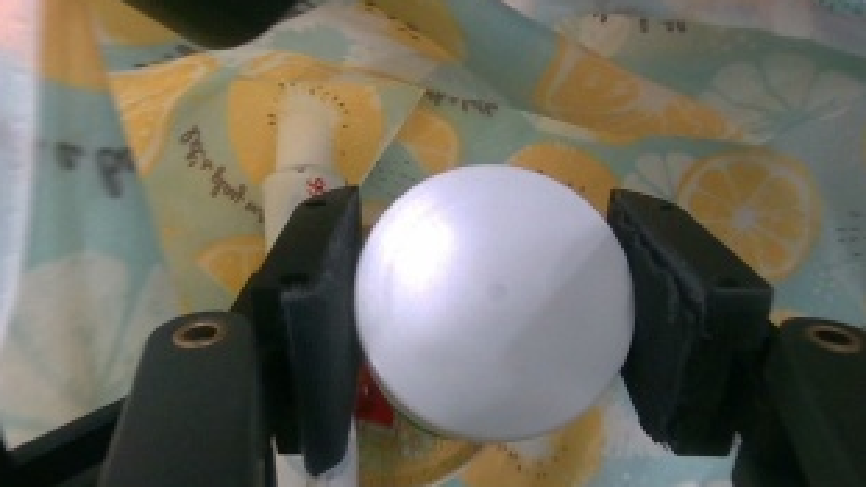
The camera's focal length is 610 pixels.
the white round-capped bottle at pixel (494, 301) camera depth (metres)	0.076
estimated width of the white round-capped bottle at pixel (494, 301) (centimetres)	3.8
